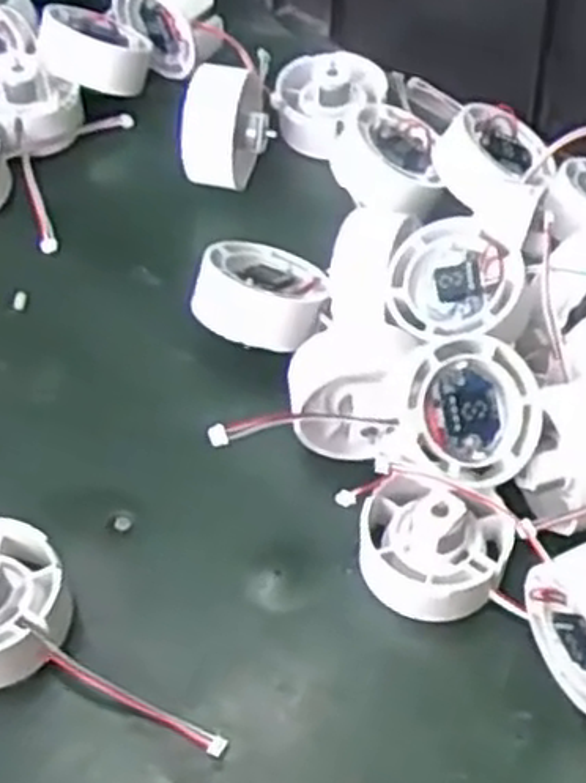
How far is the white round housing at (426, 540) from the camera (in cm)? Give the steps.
Edge pixels: (358, 542), (515, 542)
True size ≈ 5.7 cm
Size in pixels = 515 − 358 = 157 px
Focal length ≈ 1060 px
Depth = focal length × true size / size in pixels = 1060 × 5.7 / 157 = 38.5 cm
